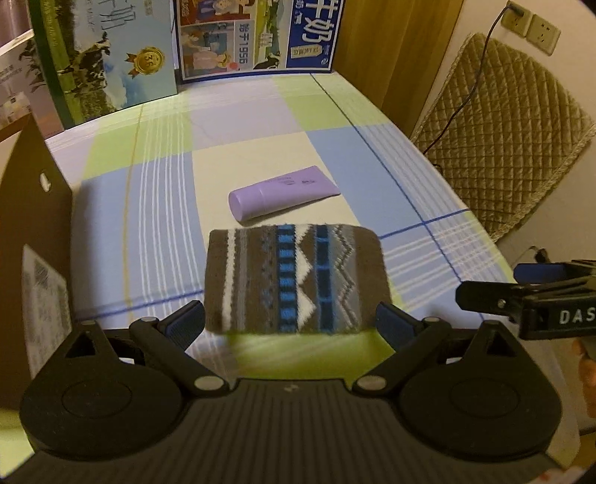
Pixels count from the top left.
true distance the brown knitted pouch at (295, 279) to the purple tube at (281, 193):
9 cm
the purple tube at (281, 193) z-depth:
25 cm
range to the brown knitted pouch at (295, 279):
20 cm
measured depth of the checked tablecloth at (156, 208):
25 cm
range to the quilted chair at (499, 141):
52 cm
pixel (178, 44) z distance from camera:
33 cm
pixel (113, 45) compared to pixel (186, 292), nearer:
pixel (186, 292)
